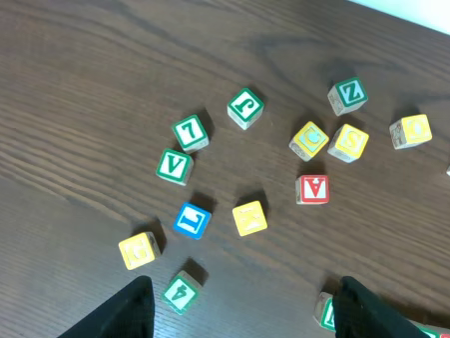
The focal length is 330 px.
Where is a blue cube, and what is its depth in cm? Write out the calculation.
Position in the image: (192, 221)
Edges: (185, 234), (198, 208)
Size in pixels = sqrt((198 - 185)^2 + (234 - 208)^2) = 29 px
Actual size: about 3.0 cm
Depth = focal length * actual size / size in pixels = 330 * 3.0 / 29 = 34.1 cm
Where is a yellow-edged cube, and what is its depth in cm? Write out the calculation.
Position in the image: (138, 248)
Edges: (133, 236), (145, 263)
Size in pixels = sqrt((145 - 133)^2 + (263 - 236)^2) = 30 px
Actual size: about 3.1 cm
Depth = focal length * actual size / size in pixels = 330 * 3.1 / 30 = 34.1 cm
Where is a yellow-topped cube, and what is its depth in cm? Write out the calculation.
Position in the image: (249, 216)
Edges: (235, 223), (264, 213)
Size in pixels = sqrt((264 - 235)^2 + (223 - 213)^2) = 31 px
Actual size: about 3.1 cm
Depth = focal length * actual size / size in pixels = 330 * 3.1 / 31 = 33.0 cm
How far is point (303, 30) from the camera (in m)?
0.40
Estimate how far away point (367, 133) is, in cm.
38.6
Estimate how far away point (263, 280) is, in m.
0.36
